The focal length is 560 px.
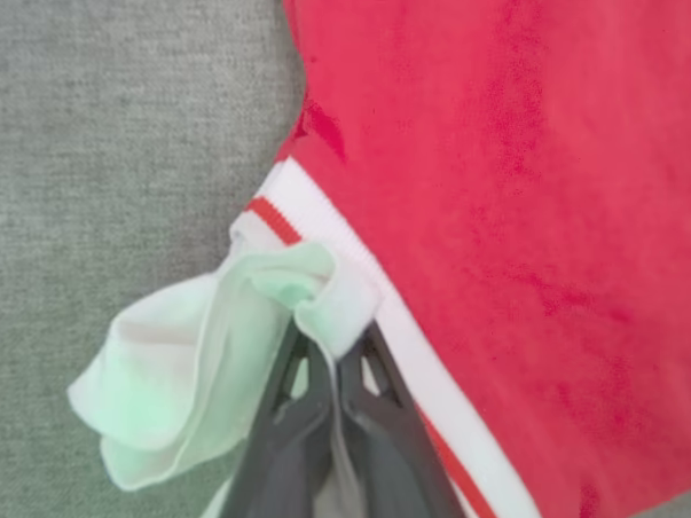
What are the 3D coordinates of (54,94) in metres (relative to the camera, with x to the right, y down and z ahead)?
(-0.063, -0.036, 0.119)

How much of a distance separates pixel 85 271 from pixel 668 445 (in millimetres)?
138

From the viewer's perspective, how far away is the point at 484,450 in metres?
0.113

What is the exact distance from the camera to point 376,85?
12.3 cm

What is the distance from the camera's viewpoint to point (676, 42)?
14.3 centimetres

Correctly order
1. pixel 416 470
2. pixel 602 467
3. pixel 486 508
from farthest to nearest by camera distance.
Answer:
1. pixel 602 467
2. pixel 486 508
3. pixel 416 470

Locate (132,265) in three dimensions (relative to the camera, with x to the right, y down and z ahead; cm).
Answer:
(-4.6, 0.1, 12.2)

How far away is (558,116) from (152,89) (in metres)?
0.093

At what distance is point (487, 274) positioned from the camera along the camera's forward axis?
128mm

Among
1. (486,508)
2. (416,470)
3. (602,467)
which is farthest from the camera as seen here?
(602,467)

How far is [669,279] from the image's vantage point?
0.440 feet

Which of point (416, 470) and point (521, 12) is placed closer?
point (416, 470)

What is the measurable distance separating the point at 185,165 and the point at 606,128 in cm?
9.9

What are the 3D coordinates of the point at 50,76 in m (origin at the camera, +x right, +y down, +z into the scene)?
(-0.064, -0.040, 0.119)

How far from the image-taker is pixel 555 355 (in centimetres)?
13.0

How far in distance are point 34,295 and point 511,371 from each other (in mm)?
104

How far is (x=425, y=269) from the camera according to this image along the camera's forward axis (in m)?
0.122

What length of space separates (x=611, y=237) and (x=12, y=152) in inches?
5.32

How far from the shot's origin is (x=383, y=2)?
0.411 ft

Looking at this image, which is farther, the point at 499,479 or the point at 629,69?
the point at 629,69

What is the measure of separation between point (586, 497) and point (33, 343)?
0.419 ft

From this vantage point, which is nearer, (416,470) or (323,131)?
(416,470)

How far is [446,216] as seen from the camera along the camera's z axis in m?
0.125
